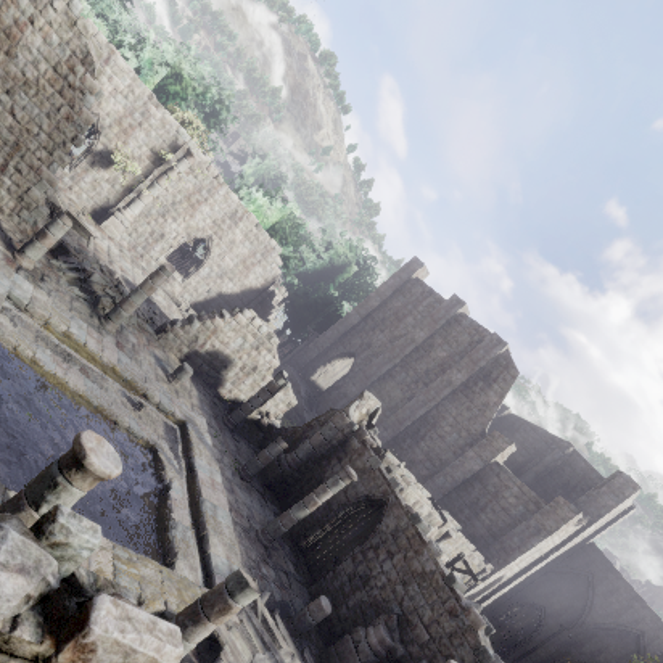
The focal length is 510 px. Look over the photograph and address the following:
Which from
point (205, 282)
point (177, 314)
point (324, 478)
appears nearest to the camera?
point (324, 478)

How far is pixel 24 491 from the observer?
5376mm

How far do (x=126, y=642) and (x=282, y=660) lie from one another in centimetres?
1185

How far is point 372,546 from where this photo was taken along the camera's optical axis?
57.2 ft

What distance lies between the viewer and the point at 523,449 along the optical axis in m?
38.4

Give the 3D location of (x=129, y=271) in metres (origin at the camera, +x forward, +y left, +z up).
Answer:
(27.46, 10.77, 3.09)

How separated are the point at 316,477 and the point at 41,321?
11880mm

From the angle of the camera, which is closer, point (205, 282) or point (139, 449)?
point (139, 449)

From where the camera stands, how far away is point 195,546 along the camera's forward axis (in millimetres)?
13673

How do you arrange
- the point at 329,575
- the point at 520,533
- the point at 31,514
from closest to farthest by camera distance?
the point at 31,514 → the point at 329,575 → the point at 520,533

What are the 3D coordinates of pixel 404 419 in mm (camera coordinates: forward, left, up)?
(32998, -4669, -5776)

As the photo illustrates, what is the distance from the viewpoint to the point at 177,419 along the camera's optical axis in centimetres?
1820

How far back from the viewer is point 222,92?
3899 cm

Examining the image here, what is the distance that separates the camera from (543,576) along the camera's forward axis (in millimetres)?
33770

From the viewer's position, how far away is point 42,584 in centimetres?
255

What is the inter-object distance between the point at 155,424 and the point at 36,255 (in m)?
6.79

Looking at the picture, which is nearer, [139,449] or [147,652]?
[147,652]

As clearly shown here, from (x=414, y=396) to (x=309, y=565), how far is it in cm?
1720

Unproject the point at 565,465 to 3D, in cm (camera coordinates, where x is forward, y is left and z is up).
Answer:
(3660, -1665, -973)

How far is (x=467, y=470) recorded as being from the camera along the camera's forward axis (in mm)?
29669

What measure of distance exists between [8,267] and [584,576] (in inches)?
1435

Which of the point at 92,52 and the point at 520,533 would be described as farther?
the point at 520,533

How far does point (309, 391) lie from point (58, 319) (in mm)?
22754
